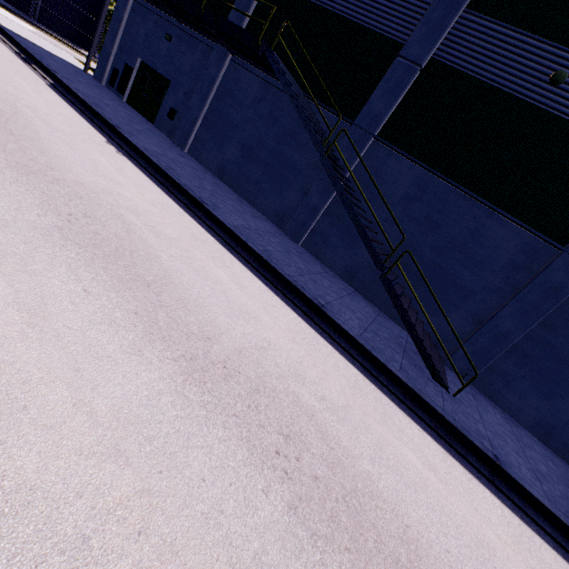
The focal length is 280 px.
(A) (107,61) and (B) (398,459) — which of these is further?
(A) (107,61)

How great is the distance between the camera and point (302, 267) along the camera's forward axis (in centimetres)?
970

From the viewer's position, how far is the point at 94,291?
377cm

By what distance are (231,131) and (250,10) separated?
489cm

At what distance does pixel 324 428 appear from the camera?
13.7ft

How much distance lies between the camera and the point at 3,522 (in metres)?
1.78

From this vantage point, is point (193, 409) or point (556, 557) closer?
point (193, 409)

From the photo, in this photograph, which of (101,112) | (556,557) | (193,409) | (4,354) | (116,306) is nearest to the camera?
(4,354)

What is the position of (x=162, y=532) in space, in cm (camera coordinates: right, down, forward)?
(-94, 190, 218)

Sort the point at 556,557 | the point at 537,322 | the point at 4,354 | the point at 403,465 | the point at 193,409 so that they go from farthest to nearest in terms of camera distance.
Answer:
the point at 537,322, the point at 556,557, the point at 403,465, the point at 193,409, the point at 4,354

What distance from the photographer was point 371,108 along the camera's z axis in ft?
34.3

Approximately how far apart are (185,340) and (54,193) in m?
3.82

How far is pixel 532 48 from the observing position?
855cm

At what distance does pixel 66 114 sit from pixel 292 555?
41.3ft

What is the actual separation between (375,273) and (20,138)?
10761 millimetres

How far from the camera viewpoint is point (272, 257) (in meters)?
8.61

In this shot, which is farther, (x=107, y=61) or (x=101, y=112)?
(x=107, y=61)

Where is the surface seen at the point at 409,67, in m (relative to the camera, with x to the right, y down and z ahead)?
(4.31, -7.50, 9.82)

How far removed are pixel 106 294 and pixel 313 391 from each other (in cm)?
346

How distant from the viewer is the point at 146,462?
250cm

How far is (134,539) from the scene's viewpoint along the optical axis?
2.06 metres

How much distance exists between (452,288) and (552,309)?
269 cm

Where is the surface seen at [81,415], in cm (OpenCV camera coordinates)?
(-179, 116, 251)
